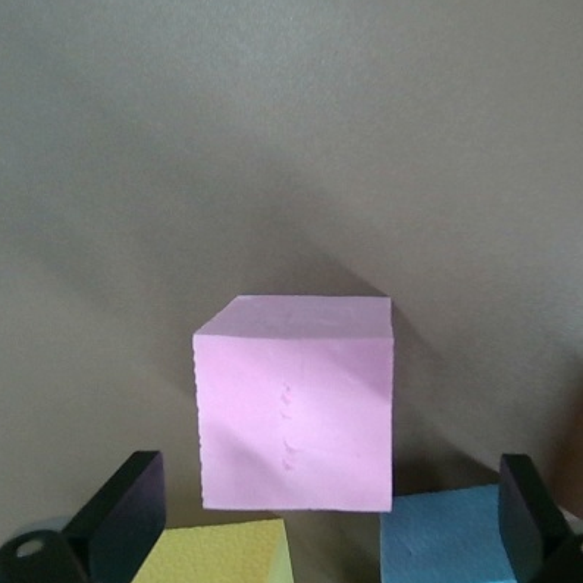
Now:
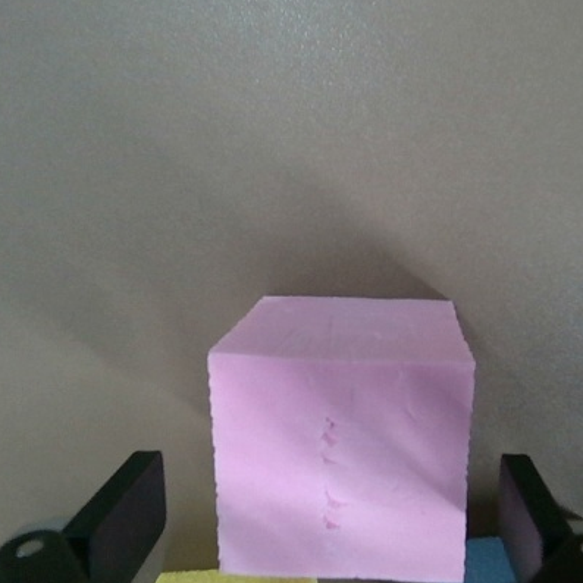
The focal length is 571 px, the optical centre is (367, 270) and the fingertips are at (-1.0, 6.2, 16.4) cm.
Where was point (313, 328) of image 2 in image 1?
[275, 317]
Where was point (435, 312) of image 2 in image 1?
[375, 305]
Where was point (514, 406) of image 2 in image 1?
[443, 382]
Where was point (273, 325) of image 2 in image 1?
[244, 316]
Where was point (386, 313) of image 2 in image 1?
[335, 307]
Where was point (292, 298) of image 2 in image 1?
[261, 297]
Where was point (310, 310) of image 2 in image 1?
[275, 305]
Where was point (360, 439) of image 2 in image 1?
[309, 400]
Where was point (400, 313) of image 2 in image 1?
[346, 307]
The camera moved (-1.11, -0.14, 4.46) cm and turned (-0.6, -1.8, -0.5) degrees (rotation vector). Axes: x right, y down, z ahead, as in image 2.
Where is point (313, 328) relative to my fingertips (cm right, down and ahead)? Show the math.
Same point in image 1: (275, 317)
Lens distortion: small
Without the rotation = (275, 317) rotated by (0.6, 1.8, 0.5) degrees = (293, 310)
Disparity in x = 293 - 313 = -20 px
Pixels from centre = 293 - 367 = -74 px
Depth = (focal length * move right - pixels from centre * move ahead) / disparity = (571 * (-1.11) - (-74) * 4.46) / (-20) = (-633.81 - (-330.04)) / (-20) = -303.77 / (-20) = 15.2 cm
Right of the camera = (x - centre x) * depth / focal length = (313 - 367) * 15.2 / 571 = -1.4 cm
Down from the camera = (y - centre y) * depth / focal length = (328 - 270) * 15.2 / 571 = 1.5 cm
Offset = (right, down, depth) - fingertips = (-1.4, 1.5, 15.2) - (-1.0, 6.2, 16.4) = (-0.4, -4.7, -1.2) cm
Between the fingers? no
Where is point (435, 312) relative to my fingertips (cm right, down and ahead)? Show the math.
Same point in image 1: (375, 305)
Lens distortion: small
Without the rotation = (375, 305) rotated by (0.6, 1.8, 0.5) degrees = (393, 299)
Disparity in x = 393 - 435 = -42 px
Pixels from centre = 393 - 367 = 26 px
Depth = (focal length * move right - pixels from centre * move ahead) / disparity = (571 * (-1.11) - 26 * 4.46) / (-42) = (-633.81 - 115.96) / (-42) = -749.77 / (-42) = 17.9 cm
Right of the camera = (x - centre x) * depth / focal length = (435 - 367) * 17.9 / 571 = 2.1 cm
Down from the camera = (y - centre y) * depth / focal length = (312 - 270) * 17.9 / 571 = 1.3 cm
Offset = (right, down, depth) - fingertips = (2.1, 1.3, 17.9) - (-1.0, 6.2, 16.4) = (3.1, -4.9, 1.5) cm
Between the fingers? no
